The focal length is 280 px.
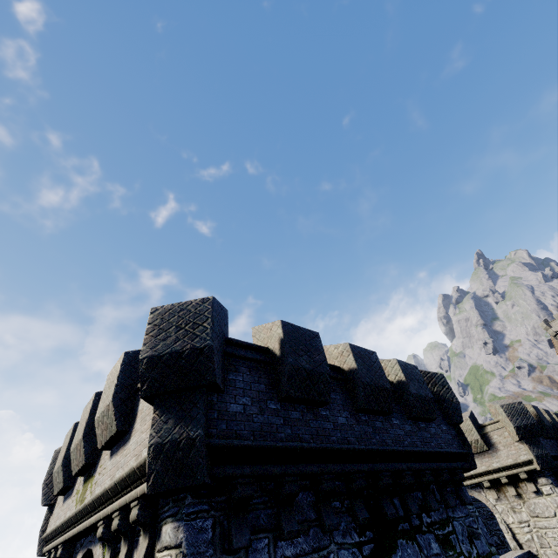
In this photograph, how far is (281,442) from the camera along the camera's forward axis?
5.27 m

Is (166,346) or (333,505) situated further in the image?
(333,505)

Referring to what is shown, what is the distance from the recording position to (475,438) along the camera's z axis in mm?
16656

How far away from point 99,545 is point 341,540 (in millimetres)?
5254

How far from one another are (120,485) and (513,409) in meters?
20.1

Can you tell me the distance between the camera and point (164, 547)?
4141mm

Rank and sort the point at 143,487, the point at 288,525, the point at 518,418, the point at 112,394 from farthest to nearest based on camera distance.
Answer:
1. the point at 518,418
2. the point at 112,394
3. the point at 288,525
4. the point at 143,487

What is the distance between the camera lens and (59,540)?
25.5 feet

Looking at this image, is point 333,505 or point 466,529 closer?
point 333,505

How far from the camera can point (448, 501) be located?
7859 millimetres

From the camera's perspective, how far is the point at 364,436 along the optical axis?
6.89 meters

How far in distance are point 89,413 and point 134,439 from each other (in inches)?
134

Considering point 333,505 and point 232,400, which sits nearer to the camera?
point 232,400

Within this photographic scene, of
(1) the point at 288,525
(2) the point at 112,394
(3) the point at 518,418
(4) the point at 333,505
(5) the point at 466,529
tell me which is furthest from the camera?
(3) the point at 518,418

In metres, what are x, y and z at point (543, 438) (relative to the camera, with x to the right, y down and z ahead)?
(15.34, 9.27, 16.17)

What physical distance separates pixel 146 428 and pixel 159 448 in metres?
0.99

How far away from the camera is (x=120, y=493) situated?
529 cm

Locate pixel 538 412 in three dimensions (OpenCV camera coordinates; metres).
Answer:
(15.86, 8.18, 17.06)

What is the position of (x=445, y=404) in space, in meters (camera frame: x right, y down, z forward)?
(6.20, 4.67, 10.42)

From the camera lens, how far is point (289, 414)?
585 cm

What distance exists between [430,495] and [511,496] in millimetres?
13149

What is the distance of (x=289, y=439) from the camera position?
548cm

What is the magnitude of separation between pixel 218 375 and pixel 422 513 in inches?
267
